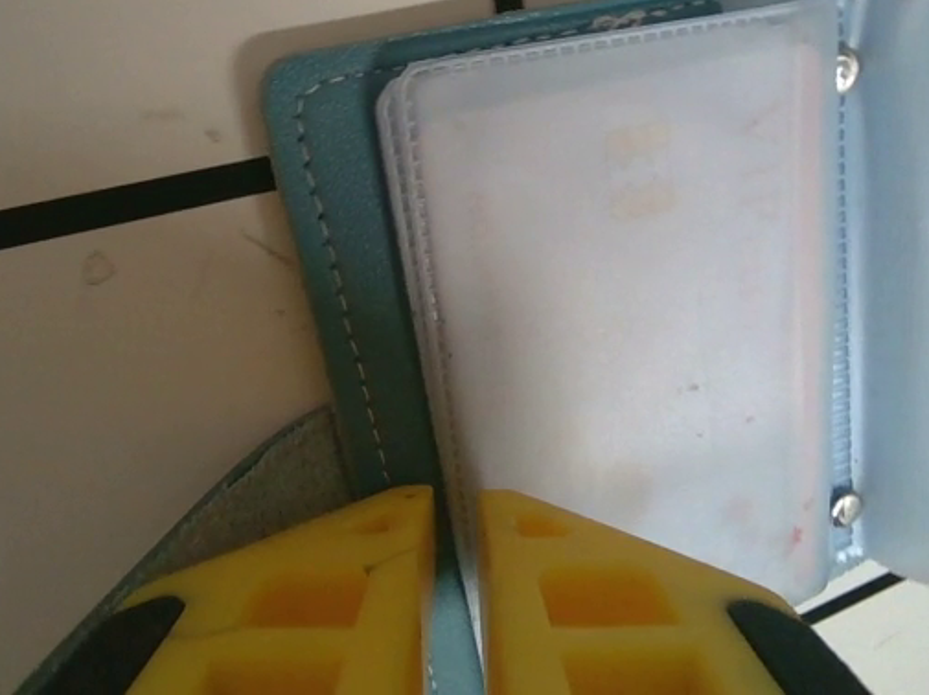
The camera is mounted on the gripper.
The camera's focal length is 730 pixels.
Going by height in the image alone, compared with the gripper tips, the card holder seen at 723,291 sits higher.
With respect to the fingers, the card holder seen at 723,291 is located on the right.
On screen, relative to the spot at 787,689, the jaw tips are higher.
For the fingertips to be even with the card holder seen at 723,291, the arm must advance 1.9 centimeters.
